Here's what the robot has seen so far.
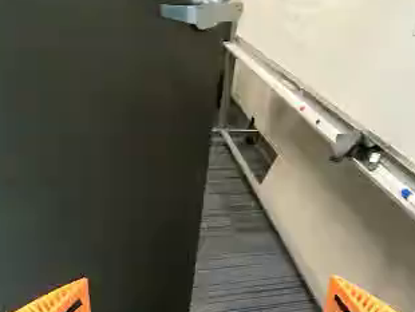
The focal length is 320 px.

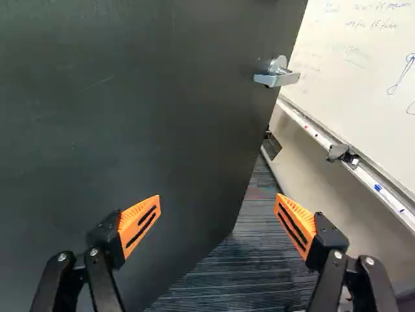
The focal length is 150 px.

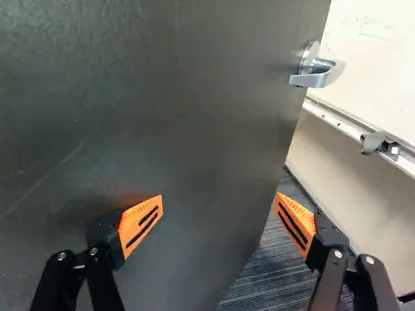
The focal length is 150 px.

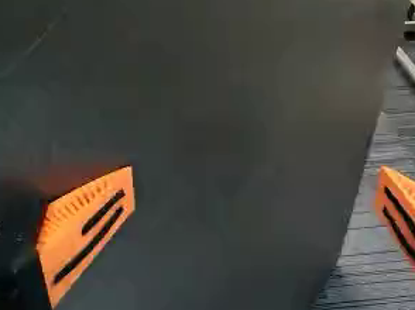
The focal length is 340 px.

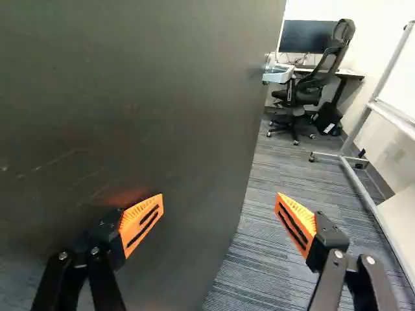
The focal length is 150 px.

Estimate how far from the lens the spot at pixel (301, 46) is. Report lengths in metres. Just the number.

2.094

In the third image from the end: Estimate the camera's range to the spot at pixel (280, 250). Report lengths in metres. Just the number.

0.946

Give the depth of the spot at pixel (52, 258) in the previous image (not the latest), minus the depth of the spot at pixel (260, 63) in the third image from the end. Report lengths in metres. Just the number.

-0.080

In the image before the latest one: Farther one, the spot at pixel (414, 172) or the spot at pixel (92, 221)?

spot at pixel (414, 172)

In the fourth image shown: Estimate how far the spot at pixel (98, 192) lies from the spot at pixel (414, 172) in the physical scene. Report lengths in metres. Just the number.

1.333

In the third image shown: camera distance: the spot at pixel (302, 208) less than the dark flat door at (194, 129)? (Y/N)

Y.

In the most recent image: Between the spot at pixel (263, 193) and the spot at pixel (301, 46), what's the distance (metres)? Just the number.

2.158

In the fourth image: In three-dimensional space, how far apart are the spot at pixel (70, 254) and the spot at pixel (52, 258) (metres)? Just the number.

0.012

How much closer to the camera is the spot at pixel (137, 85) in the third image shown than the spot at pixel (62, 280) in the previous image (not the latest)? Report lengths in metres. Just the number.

0.027

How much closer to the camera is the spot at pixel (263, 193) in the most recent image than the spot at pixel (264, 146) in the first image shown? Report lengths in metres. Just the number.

0.910

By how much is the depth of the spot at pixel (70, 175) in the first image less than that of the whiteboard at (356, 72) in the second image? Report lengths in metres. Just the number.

0.197

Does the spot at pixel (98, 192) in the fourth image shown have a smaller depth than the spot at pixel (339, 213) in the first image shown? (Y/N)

Y.

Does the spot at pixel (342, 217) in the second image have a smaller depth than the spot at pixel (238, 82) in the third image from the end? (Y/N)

N.

